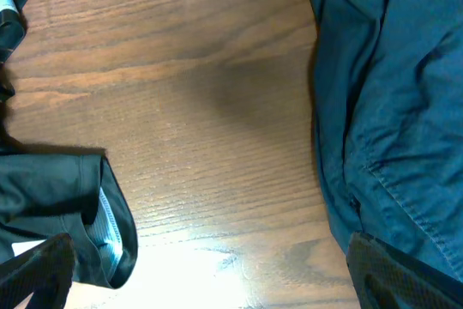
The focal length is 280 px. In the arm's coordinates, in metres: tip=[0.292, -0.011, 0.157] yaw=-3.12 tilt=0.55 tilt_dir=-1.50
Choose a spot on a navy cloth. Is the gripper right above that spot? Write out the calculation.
Navy cloth: at (400, 68)
Going straight down, the gripper lands at: (214, 212)
Gap right in the picture ≈ 0.159 m
Gap up in the picture ≈ 0.125 m
Picture right, in the arm's axes = (cos(yaw), sin(yaw)) = (cos(-3.12), sin(-3.12)) = (-1.000, -0.022)
Picture up, in the arm's axes = (-sin(yaw), cos(yaw)) = (0.022, -1.000)
Move = gap right · picture right + gap up · picture up = 0.159 · (-1.000, -0.022) + 0.125 · (0.022, -1.000) = (-0.156, -0.128) m
New position = tip + move = (0.292, -0.011) + (-0.156, -0.128) = (0.136, -0.139) m
Length of the move = √((-0.156)² + (-0.128)²) = 0.202 m
Lined up (within 0.02 m)? 0.202 ≥ 0.02, so no
